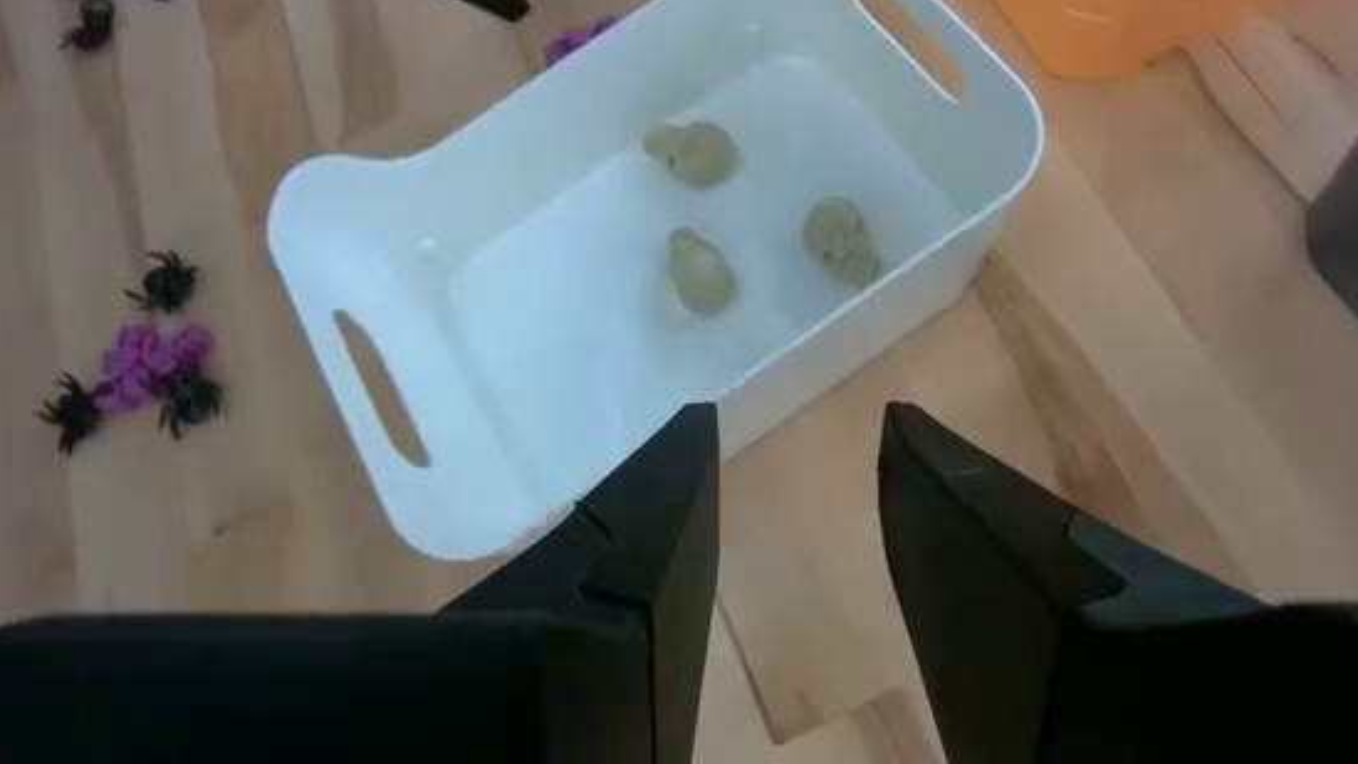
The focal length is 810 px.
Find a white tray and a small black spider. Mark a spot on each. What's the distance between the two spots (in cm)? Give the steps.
White tray: pixel (483, 246), depth ≈ 30.8 cm
Small black spider: pixel (164, 292), depth ≈ 33.2 cm
Offset in the image plane ≈ 14.3 cm
Depth offset = 33.2 − 30.8 = 2.4 cm
Distance = √(offset in the image plane² + depth offset²) = √(14.3² + 2.4²) = 14.5 cm
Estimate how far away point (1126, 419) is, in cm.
25.0
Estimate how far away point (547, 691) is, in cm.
3.4
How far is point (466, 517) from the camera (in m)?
0.221
